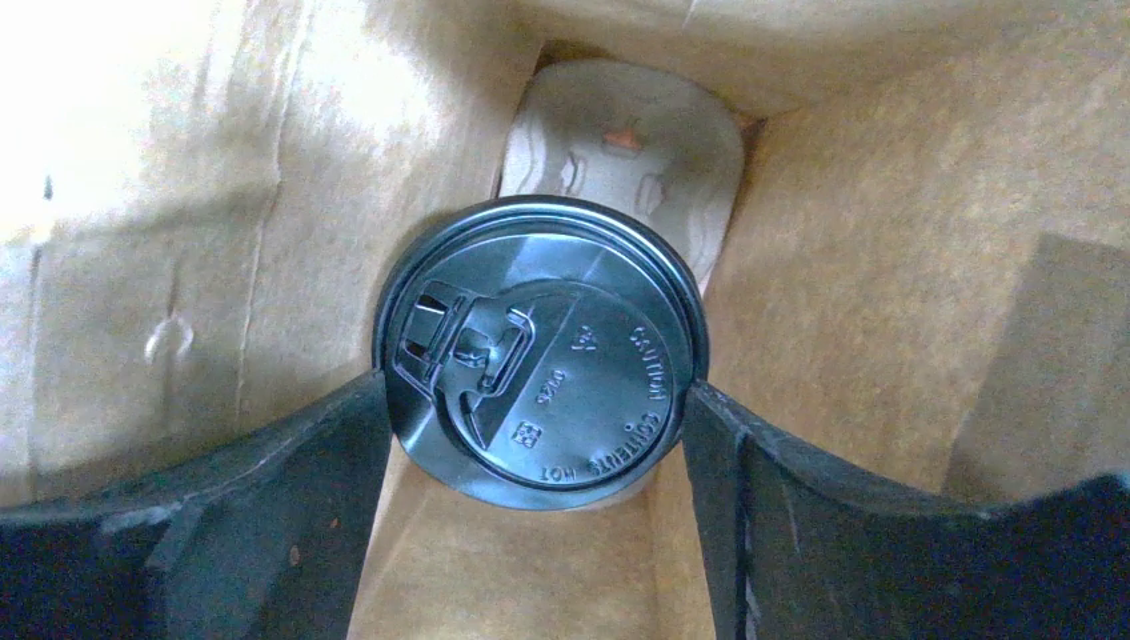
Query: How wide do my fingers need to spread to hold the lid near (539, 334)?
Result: 0.082m
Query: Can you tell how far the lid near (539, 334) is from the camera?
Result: 0.140m
